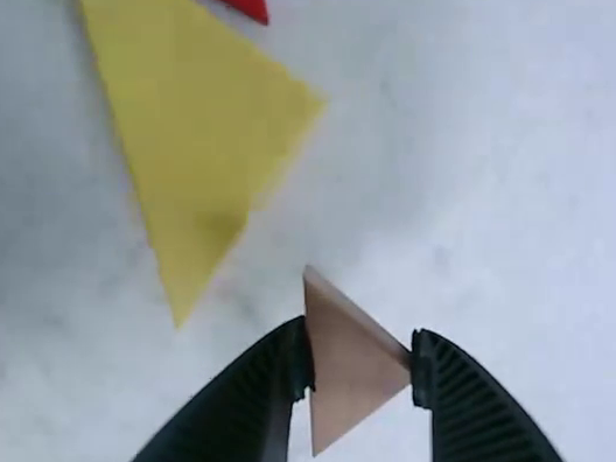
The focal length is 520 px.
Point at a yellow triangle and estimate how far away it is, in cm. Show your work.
Location: (211, 116)
Edge pixels: (126, 156), (319, 99)
Span in pixels = √((319 - 126)² + (156 - 99)²) = 201 px
Actual span ≈ 4.8 cm
Depth = focal length × actual span / span in pixels = 520 × 4.8 / 201 = 12.4 cm
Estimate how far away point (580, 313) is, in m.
0.17
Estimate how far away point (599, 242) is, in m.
0.16
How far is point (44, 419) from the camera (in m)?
0.14
